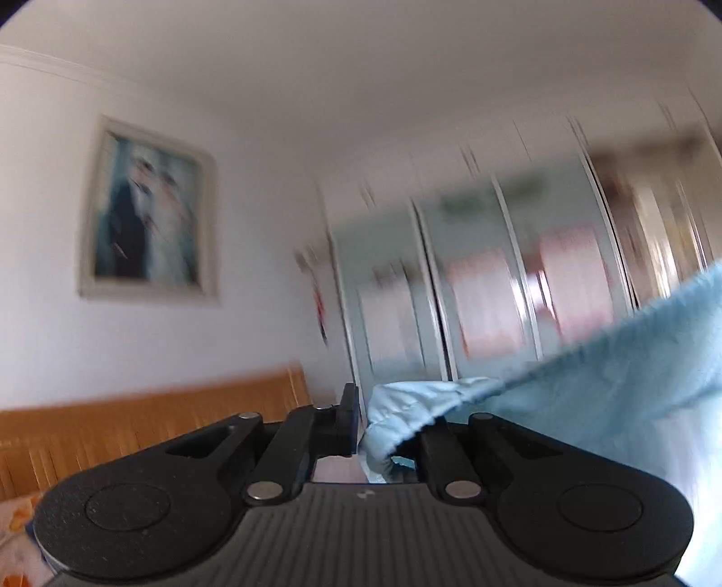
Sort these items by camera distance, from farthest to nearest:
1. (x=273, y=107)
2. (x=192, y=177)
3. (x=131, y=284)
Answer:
(x=273, y=107) > (x=192, y=177) > (x=131, y=284)

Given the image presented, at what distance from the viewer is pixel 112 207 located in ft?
3.638

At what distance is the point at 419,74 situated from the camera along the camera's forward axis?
5.579 ft

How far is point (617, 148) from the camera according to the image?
5.657 feet

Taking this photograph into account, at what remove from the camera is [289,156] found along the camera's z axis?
2.361 metres

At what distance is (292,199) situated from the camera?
231.6cm

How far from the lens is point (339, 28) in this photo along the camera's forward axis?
49.43 inches

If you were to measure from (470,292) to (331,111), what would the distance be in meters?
1.571

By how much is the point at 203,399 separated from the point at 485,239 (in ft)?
6.464

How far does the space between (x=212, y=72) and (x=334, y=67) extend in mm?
697

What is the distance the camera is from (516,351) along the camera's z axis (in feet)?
6.891

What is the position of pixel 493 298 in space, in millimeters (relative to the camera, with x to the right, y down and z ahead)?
(872, -88, 2178)

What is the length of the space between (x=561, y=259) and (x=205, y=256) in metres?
2.143

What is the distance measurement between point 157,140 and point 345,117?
50.56 inches

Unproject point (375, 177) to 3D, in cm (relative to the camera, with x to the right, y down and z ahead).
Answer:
(8.1, -107.2, 254.5)

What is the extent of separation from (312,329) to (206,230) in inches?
38.16

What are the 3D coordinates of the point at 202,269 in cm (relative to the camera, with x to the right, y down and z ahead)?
(-81.1, -21.0, 153.4)

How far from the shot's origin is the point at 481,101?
6.539 feet

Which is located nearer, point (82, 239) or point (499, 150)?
point (82, 239)

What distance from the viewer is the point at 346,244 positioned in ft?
8.759

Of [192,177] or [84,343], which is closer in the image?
[84,343]

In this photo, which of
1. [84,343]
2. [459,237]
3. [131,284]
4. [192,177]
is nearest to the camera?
[84,343]

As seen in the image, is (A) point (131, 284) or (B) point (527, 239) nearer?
(A) point (131, 284)
